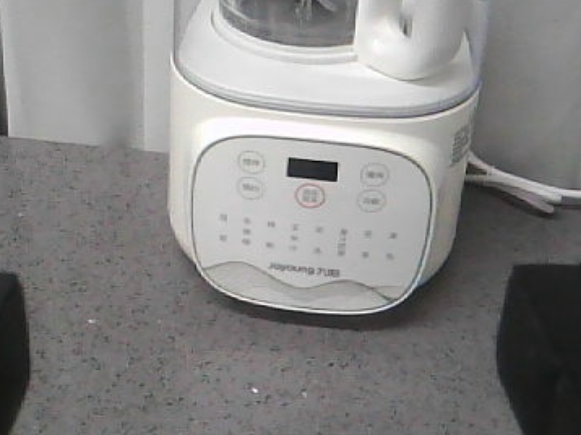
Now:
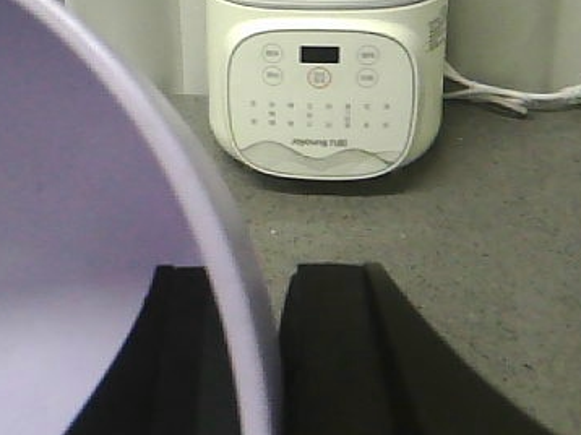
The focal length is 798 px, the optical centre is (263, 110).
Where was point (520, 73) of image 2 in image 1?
[547, 160]
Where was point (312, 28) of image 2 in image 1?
[305, 137]
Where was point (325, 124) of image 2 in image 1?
[313, 249]
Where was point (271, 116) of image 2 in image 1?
[246, 234]
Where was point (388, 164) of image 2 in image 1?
[389, 301]
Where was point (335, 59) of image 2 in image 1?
[332, 176]
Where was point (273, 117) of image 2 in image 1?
[248, 236]
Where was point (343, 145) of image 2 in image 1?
[334, 275]
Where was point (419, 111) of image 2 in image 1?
[433, 240]
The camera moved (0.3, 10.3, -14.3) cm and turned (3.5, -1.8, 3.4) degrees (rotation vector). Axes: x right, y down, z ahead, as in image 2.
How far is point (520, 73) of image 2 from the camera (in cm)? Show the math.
Same point in image 1: (547, 160)
Lens distortion: small
With the camera's turn undone = (547, 160) rotated by (-3.5, 1.8, -3.4) degrees = (581, 192)
Disparity in y = 192 - 73 = 119 px
Pixels from centre = 192 - 110 = 82 px
Depth = (focal length · move down - pixels from centre · move ahead) / disparity = (798 · 10.3 - 82 · (-14.3)) / 119 = (8219.4 - (-1172.6)) / 119 = 9392 / 119 = 78.9 cm
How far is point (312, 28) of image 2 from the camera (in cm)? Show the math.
Same point in image 1: (305, 137)
Lens distortion: small
With the camera's turn undone = (305, 137) rotated by (-3.5, 1.8, -3.4) degrees = (333, 183)
Disparity in y = 183 - 28 = 155 px
Pixels from centre = 183 - 110 = 73 px
Depth = (focal length · move down - pixels from centre · move ahead) / disparity = (798 · 10.3 - 73 · (-14.3)) / 155 = (8219.4 - (-1043.9)) / 155 = 9263.3 / 155 = 59.8 cm
